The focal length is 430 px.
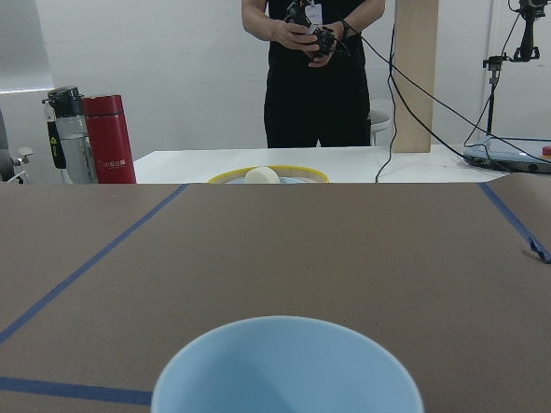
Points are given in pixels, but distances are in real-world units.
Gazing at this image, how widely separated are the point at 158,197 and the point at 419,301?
1.282 feet

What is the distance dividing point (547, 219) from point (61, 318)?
45.8 cm

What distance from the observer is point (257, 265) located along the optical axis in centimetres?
38.9

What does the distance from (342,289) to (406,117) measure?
0.86 m

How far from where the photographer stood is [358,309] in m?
0.32

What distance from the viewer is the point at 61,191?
2.122 feet

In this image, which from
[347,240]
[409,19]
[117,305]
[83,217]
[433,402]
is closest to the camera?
[433,402]

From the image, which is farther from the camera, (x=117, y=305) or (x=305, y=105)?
(x=305, y=105)

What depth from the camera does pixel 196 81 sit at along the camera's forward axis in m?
2.52

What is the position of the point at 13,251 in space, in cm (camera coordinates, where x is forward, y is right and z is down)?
(45.3, -27.7, 4.7)

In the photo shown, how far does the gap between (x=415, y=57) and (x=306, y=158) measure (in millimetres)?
364

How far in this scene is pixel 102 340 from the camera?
0.30 m

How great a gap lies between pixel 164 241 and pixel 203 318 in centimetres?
15.6

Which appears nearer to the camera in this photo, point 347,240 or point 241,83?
point 347,240

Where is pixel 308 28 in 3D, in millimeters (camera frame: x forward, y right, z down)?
(1296, 97, -530)

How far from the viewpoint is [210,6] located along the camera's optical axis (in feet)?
7.76

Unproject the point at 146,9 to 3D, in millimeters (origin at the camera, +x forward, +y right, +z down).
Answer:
(2408, -714, -1092)

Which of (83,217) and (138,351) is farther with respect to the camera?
(83,217)

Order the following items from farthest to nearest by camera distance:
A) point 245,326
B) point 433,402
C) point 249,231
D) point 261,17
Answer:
point 261,17
point 249,231
point 433,402
point 245,326

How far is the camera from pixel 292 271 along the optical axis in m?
0.37

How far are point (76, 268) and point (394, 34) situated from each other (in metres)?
0.97

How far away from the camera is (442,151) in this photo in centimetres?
114.0

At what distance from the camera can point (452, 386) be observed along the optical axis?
0.786 feet
